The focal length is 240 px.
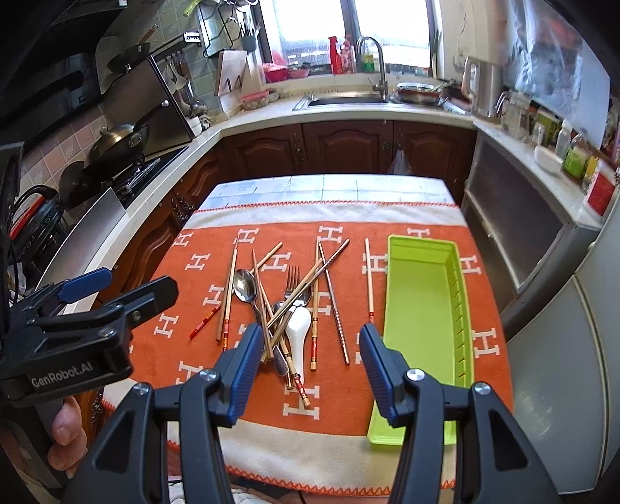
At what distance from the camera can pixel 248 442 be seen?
0.23 m

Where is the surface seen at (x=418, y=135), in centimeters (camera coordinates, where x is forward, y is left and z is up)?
(78.3, -43.9, 53.6)

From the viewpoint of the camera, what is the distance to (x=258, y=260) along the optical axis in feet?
1.41

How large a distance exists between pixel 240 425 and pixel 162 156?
986 mm

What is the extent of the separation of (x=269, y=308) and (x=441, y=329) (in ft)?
0.84

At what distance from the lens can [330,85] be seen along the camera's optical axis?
1.07 m

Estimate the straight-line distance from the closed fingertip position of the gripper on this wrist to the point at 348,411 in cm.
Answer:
18.7

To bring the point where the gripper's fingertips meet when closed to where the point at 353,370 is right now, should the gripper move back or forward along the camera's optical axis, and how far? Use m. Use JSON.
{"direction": "forward", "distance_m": 0.152}

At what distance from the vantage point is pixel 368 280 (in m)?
0.37

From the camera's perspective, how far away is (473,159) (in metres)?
0.75

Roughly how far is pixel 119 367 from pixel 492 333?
41.1 centimetres

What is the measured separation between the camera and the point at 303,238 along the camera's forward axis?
17.79 inches

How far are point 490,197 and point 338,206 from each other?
65.3 cm

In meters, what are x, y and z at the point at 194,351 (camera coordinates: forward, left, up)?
(0.324, 0.182, -0.131)

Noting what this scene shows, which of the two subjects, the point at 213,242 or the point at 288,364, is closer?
the point at 288,364

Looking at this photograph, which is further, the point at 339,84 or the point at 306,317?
the point at 339,84

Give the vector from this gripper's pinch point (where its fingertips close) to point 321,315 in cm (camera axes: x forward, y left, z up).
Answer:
(21.3, -1.5, -3.3)

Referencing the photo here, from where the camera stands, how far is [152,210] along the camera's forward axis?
545 millimetres

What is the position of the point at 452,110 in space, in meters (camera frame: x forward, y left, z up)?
(0.751, -0.639, 0.706)

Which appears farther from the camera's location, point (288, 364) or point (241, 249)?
point (241, 249)

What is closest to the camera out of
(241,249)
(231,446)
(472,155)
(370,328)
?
(370,328)

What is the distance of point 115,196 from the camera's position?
1.441ft

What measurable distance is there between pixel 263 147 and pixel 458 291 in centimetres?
91.8

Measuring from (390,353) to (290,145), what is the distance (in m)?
0.97

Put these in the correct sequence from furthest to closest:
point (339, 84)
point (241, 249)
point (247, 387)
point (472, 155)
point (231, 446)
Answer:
1. point (339, 84)
2. point (472, 155)
3. point (241, 249)
4. point (231, 446)
5. point (247, 387)

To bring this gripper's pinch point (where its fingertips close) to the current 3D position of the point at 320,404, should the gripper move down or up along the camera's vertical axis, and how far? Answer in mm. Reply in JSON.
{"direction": "down", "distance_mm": 133}

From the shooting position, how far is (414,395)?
72mm
